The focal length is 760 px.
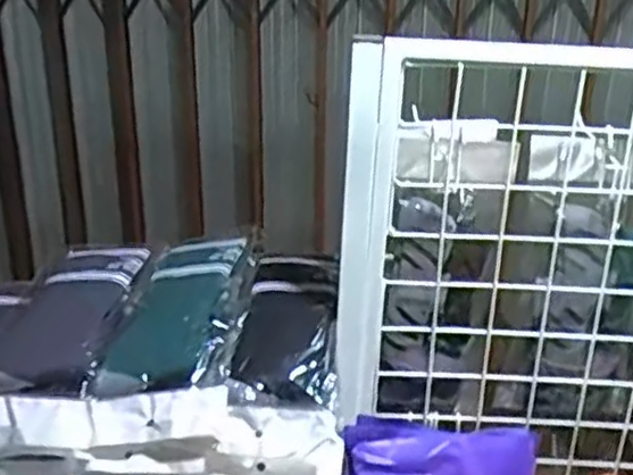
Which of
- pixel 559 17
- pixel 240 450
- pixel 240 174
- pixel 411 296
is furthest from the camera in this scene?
pixel 240 174

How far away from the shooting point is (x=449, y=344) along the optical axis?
2.466 feet

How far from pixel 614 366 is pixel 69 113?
4.423 ft

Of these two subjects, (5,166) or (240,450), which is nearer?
(240,450)

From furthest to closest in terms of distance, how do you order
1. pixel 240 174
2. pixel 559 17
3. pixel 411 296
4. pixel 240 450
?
pixel 240 174 > pixel 559 17 > pixel 411 296 > pixel 240 450

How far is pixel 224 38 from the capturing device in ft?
5.537

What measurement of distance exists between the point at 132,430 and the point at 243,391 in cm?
10.2

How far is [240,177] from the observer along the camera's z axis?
188.4cm

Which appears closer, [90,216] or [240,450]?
[240,450]

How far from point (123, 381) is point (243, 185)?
1.248 meters

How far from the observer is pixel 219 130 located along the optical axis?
70.82 inches

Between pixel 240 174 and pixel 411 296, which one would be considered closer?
pixel 411 296

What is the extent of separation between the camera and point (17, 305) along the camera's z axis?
0.802m

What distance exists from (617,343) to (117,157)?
54.62 inches

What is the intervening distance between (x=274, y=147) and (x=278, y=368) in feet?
3.899

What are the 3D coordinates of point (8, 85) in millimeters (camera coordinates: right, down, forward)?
(-670, -331, 1673)

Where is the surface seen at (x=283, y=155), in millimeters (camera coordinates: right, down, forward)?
(-80, -201, 1851)

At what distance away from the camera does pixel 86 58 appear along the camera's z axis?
5.574 ft

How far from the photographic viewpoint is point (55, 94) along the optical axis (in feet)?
5.548

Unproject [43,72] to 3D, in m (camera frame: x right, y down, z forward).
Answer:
(-0.602, -0.365, 1.694)

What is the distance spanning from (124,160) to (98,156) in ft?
0.213

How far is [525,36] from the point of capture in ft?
5.413

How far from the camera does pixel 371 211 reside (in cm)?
68.2
